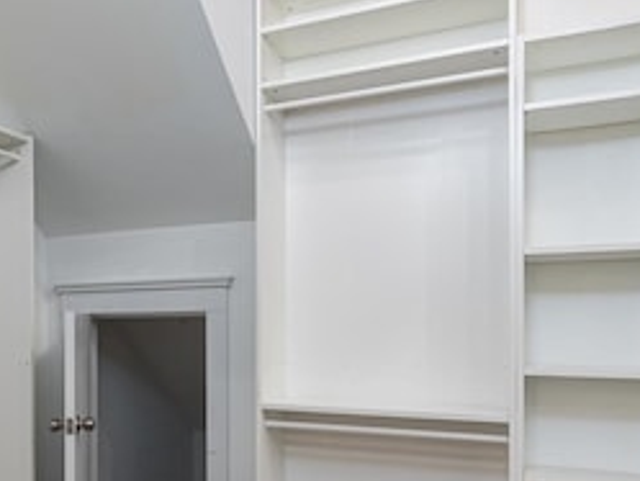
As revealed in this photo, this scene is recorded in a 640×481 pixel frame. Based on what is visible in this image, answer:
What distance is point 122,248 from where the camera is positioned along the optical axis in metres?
3.19

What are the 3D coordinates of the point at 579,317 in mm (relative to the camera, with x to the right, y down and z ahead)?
(836, 280, 2552)

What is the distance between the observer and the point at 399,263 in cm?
275

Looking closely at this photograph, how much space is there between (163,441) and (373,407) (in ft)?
7.18

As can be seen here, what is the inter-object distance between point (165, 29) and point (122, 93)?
0.34m

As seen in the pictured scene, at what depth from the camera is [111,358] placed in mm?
3646

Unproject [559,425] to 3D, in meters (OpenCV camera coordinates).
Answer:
(0.78, 0.65, 2.52)

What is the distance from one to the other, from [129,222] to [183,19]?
1054mm

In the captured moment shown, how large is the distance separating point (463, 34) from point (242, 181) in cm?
95

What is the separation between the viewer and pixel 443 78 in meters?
2.67

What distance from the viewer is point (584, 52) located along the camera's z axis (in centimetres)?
258

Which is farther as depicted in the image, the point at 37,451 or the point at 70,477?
the point at 37,451

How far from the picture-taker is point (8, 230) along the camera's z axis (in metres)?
2.68

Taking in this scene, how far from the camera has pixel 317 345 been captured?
279cm

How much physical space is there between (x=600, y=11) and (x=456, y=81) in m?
0.47

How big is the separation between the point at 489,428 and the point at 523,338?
362 millimetres

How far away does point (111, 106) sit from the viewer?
106 inches

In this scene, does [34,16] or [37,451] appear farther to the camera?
[37,451]

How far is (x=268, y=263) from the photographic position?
2691mm

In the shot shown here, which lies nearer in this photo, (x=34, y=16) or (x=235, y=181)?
(x=34, y=16)

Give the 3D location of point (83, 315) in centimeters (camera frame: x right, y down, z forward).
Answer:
(-99, 31, 276)
